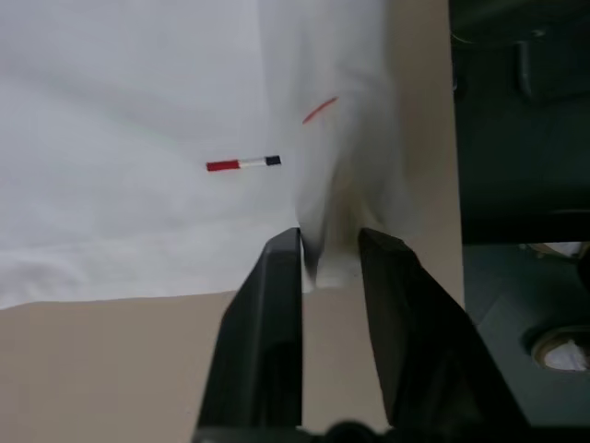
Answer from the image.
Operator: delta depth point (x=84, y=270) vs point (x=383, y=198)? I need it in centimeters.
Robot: 4.9 cm
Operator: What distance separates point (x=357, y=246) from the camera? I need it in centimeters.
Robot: 9.6 cm
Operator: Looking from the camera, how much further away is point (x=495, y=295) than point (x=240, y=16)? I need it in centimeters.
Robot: 72.6 cm
